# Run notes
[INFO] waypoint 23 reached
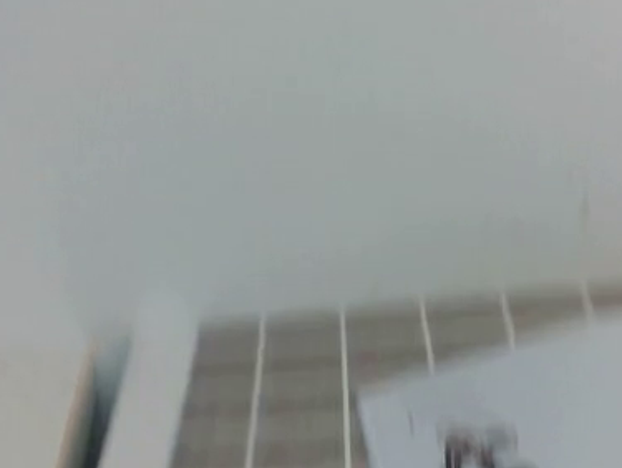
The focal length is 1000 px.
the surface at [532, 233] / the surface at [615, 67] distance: 4.3 in.
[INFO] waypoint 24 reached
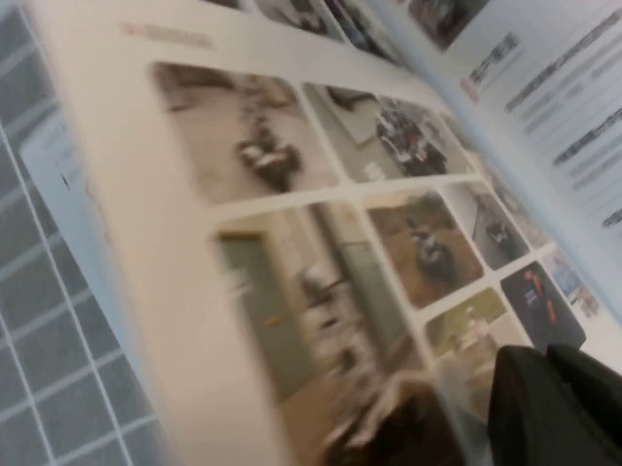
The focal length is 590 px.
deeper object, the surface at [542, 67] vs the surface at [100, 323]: The surface at [100, 323].
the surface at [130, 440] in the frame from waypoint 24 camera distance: 12.7 in.
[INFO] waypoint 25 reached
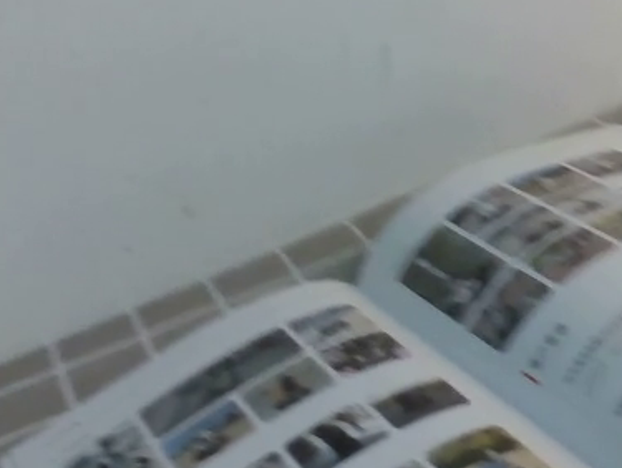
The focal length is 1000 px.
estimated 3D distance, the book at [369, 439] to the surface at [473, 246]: 5.5 in.
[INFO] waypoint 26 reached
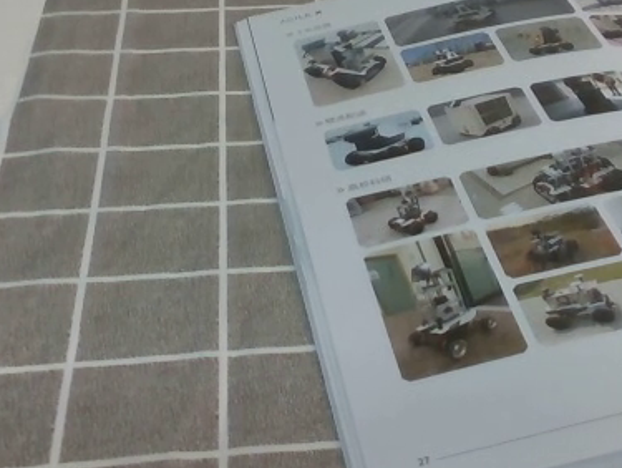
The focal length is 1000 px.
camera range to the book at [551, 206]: 14.1 in.
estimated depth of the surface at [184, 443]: 11.9 in.
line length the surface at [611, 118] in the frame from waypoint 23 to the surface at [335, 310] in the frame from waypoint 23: 7.8 in.
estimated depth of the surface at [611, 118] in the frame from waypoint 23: 22.4 in.
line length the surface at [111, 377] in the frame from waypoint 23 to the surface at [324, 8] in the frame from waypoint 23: 9.9 in.
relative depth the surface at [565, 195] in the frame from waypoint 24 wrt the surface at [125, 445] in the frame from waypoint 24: -3.1 in.
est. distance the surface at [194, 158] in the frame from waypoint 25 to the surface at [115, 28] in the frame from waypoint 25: 3.6 in.
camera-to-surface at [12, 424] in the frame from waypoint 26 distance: 12.2 in.
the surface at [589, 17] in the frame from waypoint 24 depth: 9.1 in.
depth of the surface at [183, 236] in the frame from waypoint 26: 14.7 in.
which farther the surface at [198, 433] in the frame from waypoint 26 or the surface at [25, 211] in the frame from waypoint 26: The surface at [25, 211] in the frame from waypoint 26.
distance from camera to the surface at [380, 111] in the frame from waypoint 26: 16.4 in.
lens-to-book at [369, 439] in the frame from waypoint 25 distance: 17.3 in.
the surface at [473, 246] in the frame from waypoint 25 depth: 21.0 in.
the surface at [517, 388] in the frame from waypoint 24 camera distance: 3.8 in.
